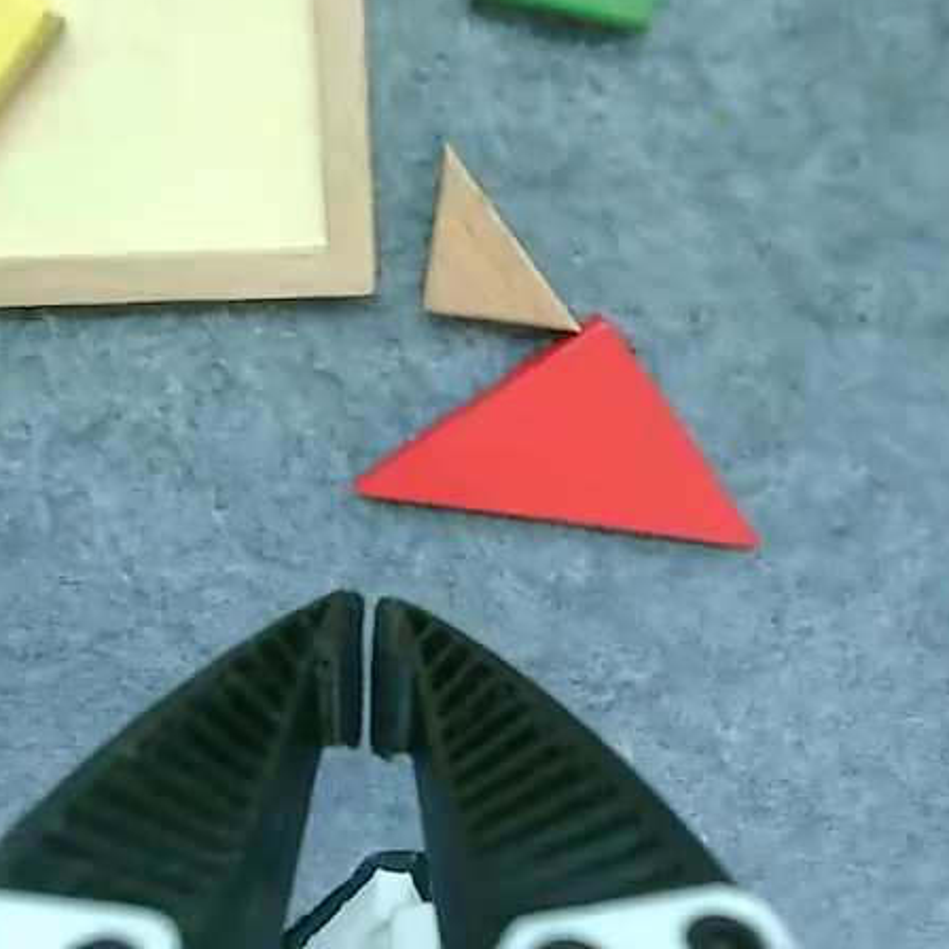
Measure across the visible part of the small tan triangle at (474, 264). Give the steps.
Physical span ≈ 2.3 cm
Edge pixels: (424, 300), (514, 237)
Span in pixels = √((514 − 424)² + (300 − 237)²) = 110 px
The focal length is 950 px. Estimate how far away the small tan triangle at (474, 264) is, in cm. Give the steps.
Distance from the camera = focal length × physical span ÷ span in pixels = 950 × 2.3 ÷ 110 = 19.9 cm
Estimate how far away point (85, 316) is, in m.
0.22
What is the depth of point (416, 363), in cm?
21.8
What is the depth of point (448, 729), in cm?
10.0
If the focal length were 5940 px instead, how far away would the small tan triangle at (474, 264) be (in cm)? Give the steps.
Distance from the camera = focal length × physical span ÷ span in pixels = 5940 × 2.3 ÷ 110 = 124.2 cm
